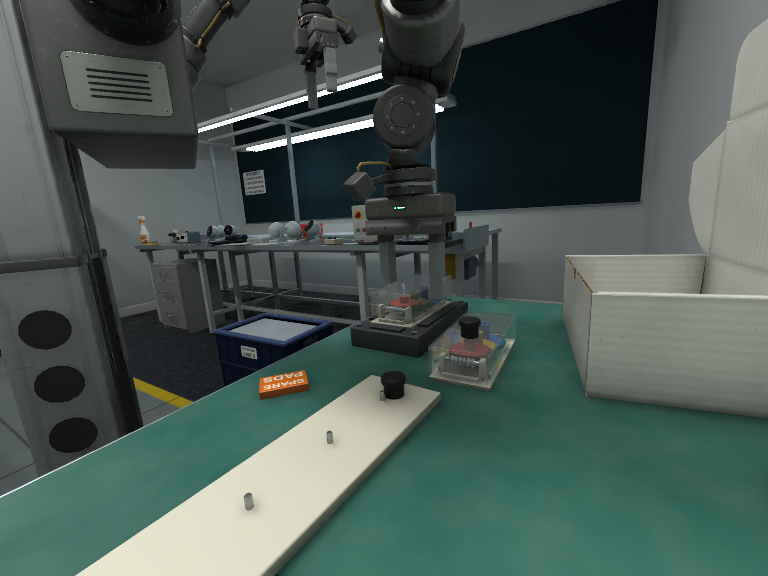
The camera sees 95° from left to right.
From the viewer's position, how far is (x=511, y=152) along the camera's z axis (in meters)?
3.03

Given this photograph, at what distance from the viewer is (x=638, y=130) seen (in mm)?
2555

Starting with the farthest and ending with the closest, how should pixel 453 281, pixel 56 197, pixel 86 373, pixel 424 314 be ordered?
pixel 453 281
pixel 86 373
pixel 56 197
pixel 424 314

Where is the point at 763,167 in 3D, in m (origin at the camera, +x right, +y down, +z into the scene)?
(0.353, -0.112, 0.328)

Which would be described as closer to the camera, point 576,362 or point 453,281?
point 576,362

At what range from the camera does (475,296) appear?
346.5 cm

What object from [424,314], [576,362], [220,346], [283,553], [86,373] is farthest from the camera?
[220,346]

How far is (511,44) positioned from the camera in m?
2.86

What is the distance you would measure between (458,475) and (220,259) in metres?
4.25

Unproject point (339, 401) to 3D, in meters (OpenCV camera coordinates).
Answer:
(-0.038, 0.097, 0.300)

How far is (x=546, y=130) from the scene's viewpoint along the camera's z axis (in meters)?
2.86

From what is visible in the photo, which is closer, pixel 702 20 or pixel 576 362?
pixel 576 362

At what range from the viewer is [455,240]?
1902 millimetres

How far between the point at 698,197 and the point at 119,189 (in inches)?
185.66

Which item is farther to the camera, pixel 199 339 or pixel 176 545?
pixel 199 339

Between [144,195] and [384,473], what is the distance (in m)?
4.76

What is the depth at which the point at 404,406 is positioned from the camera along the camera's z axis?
0.940 feet

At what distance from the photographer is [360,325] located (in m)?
0.44

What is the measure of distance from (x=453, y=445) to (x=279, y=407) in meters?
0.15

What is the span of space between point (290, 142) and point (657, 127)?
2884 millimetres

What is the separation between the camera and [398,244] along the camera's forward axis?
1841 mm

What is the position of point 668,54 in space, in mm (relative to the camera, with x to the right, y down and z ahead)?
(1775, -1457, 2199)

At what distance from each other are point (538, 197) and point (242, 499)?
3240 mm
